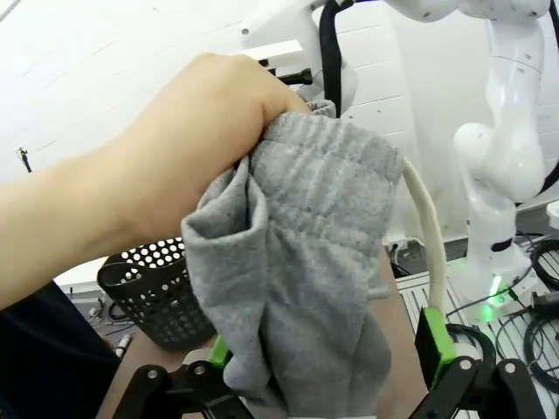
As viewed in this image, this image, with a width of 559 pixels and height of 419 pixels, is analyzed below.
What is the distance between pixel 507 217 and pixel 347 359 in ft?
1.966

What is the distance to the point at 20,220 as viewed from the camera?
0.119 metres

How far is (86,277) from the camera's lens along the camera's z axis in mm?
1024

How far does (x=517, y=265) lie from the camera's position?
563 millimetres

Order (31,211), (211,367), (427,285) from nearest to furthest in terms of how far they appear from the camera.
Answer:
(211,367)
(31,211)
(427,285)

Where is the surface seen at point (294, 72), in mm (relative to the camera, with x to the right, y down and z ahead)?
(15, -130, 274)

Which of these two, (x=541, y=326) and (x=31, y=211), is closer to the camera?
(x=31, y=211)

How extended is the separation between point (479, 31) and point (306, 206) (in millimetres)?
1872

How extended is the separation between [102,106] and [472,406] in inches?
83.10

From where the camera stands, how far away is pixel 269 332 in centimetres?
10.6

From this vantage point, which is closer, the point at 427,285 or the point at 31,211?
the point at 31,211

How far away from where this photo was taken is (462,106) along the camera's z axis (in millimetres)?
1503

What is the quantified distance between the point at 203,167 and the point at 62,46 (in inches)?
85.77

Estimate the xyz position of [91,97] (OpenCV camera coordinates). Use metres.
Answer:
(-1.182, -0.731, 1.653)

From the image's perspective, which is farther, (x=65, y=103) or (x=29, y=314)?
(x=65, y=103)

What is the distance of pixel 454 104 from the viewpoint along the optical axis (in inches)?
59.30

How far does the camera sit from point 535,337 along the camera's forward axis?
0.465m

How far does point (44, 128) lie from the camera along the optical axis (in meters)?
1.738

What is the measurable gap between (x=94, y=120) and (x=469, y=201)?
2.022m

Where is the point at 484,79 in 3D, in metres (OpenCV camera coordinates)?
(1.152, -0.748, 1.395)

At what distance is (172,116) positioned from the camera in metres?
0.136

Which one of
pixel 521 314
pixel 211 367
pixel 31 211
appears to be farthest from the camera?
pixel 521 314

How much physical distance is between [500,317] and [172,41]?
6.234 ft
